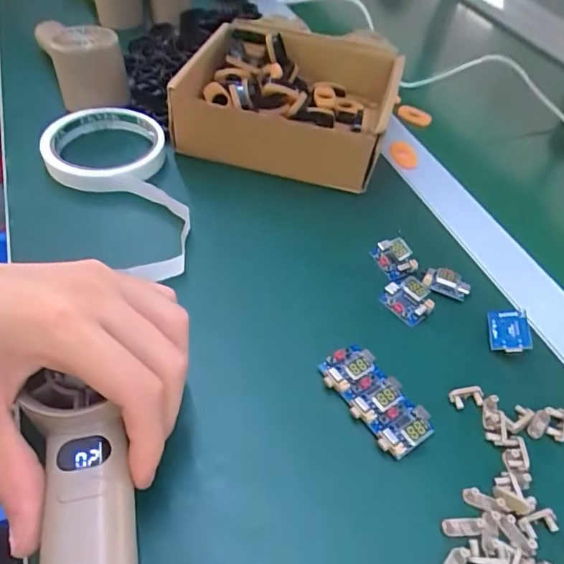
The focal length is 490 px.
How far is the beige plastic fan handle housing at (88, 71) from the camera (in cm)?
42.1
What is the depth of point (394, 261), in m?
0.326
